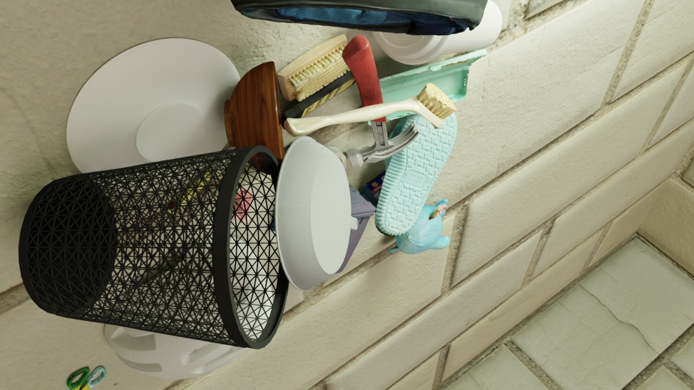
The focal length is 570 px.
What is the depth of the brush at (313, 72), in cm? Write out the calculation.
Edges: (279, 85), (347, 41)
Physical size across the view ≈ 11.4 cm
Size in pixels = √((347 − 279)² + (85 − 41)²) = 81 px
Depth = focal length × physical size / size in pixels = 570 × 11.4 / 81 = 80.2 cm
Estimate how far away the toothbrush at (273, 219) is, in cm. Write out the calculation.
Edges: (288, 145), (274, 232)
Physical size across the view ≈ 14.7 cm
Size in pixels = √((288 − 274)² + (232 − 145)²) = 88 px
Depth = focal length × physical size / size in pixels = 570 × 14.7 / 88 = 95.2 cm
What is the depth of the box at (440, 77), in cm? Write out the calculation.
Edges: (380, 86), (486, 54)
Physical size across the view ≈ 17.9 cm
Size in pixels = √((486 − 380)² + (86 − 54)²) = 111 px
Depth = focal length × physical size / size in pixels = 570 × 17.9 / 111 = 91.9 cm
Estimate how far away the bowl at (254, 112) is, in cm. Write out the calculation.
Edges: (270, 61), (279, 162)
Physical size across the view ≈ 13.0 cm
Size in pixels = √((279 − 270)² + (162 − 61)²) = 101 px
Depth = focal length × physical size / size in pixels = 570 × 13.0 / 101 = 73.4 cm
